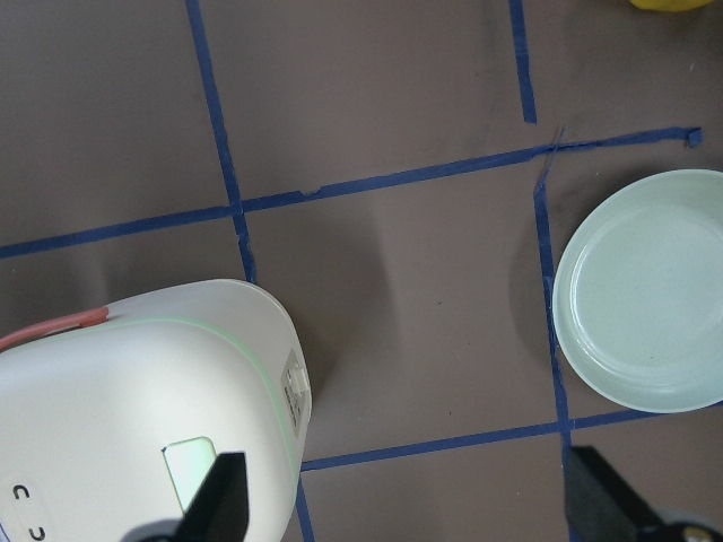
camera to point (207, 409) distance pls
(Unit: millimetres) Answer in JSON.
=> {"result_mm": 266}
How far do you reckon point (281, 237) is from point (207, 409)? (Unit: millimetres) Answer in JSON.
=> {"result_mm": 192}
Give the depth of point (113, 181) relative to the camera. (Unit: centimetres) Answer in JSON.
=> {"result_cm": 42.4}
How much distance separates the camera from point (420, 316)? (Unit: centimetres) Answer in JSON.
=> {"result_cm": 44.3}
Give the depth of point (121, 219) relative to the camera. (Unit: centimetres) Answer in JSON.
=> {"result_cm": 43.0}
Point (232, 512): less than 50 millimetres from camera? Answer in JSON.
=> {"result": false}
